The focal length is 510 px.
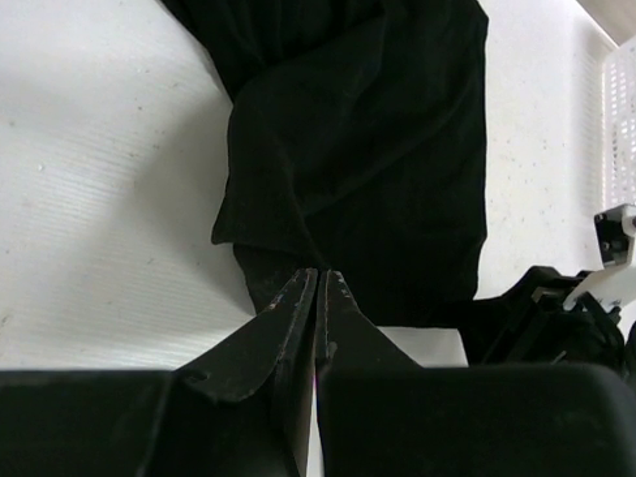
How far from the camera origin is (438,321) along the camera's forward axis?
0.436m

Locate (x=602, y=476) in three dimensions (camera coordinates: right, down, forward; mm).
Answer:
(16, 14, 28)

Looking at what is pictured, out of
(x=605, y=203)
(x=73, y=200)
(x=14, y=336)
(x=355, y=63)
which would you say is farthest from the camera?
(x=605, y=203)

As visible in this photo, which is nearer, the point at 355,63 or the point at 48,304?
the point at 48,304

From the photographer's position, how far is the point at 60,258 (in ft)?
0.884

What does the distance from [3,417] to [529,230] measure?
572mm

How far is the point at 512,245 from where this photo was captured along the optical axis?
1.718 feet

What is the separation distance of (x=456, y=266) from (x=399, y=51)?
0.196 meters

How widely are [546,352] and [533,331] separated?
0.015m

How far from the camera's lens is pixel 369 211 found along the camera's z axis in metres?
0.398

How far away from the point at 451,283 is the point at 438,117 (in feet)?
0.493

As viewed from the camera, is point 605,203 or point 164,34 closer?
point 164,34

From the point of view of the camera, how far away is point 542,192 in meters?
0.568

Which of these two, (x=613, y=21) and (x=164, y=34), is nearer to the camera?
(x=164, y=34)

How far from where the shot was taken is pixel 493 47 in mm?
532

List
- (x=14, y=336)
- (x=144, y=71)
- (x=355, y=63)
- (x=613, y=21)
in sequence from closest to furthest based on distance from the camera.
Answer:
(x=14, y=336) < (x=144, y=71) < (x=355, y=63) < (x=613, y=21)

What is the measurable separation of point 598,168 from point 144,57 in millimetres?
599

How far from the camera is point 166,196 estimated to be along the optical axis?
30.6 cm

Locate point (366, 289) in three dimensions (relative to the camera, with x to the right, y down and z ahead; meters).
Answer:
(0.038, 0.039, 0.392)

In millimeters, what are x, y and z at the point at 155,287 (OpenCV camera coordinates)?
(-94, 28, 298)

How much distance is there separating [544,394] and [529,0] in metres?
0.675

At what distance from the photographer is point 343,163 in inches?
15.13

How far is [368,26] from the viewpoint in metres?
0.395
